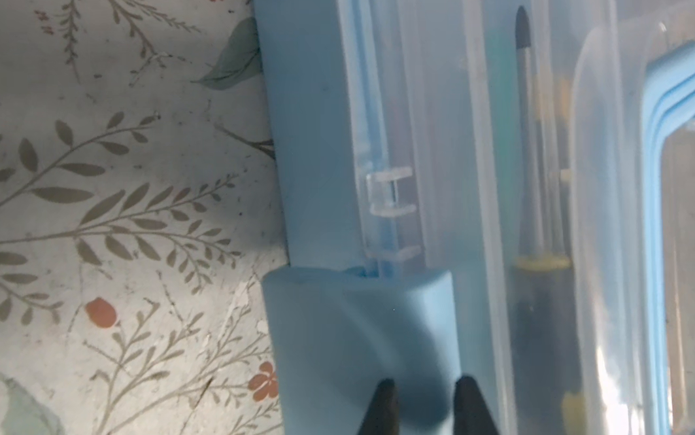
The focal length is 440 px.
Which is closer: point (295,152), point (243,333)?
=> point (295,152)
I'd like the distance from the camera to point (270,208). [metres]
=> roughly 0.177 m
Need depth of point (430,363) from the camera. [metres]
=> roughly 0.093 m
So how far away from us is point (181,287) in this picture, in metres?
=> roughly 0.164 m
